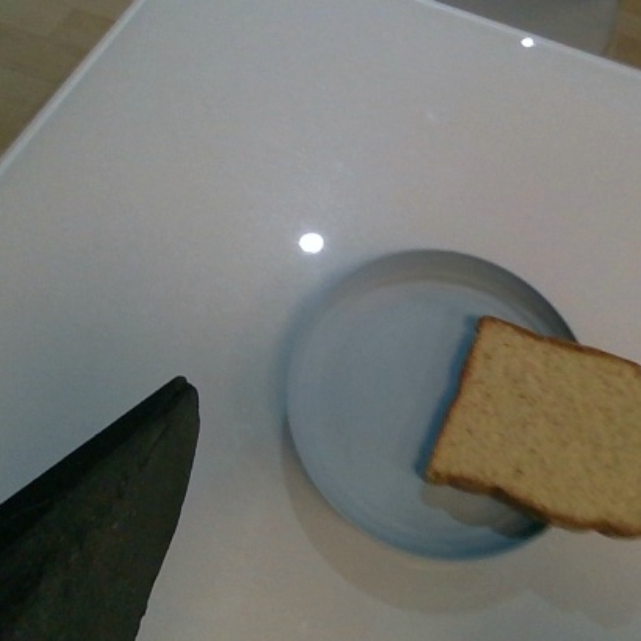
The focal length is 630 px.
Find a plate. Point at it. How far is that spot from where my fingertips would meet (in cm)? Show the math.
Where the fingertips would meet: at (449, 405), depth ≈ 10.2 cm
Plate: at (357, 408), depth ≈ 39.9 cm
Forward = object depth - fingertip depth = 39.9 - 10.2 = 29.7 cm
Right of the fingertips ≈ -3.3 cm
Down from the fingertips ≈ 6.5 cm
Straight-line distance = √(forward² + right² + down²) = √(29.7² + (-3.3)² + 6.5²) = 30.6 cm
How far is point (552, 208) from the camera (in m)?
0.519
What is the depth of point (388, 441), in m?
0.391
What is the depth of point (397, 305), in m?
0.444
